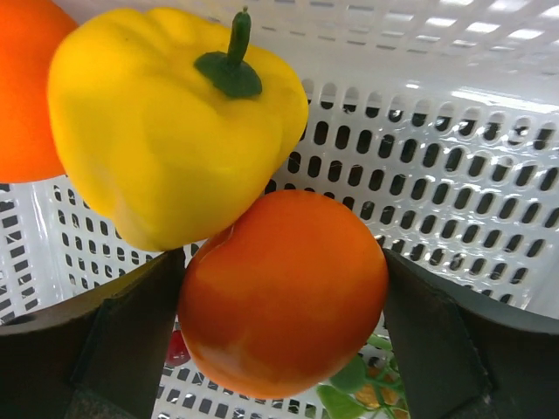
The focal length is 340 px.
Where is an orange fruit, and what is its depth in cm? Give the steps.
Location: (284, 262)
Opposite edges: (198, 368), (367, 228)
Size in the image = √((367 - 198)² + (368 - 228)²) = 219 px
Real size ≈ 7.8 cm
Distance from the camera = focal length × real size / size in the image = 340 × 7.8 / 219 = 12.1 cm
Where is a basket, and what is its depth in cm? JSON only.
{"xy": [454, 131], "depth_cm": 13.9}
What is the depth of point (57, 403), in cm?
6.8
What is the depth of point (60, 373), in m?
0.066
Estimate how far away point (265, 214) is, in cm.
11.9
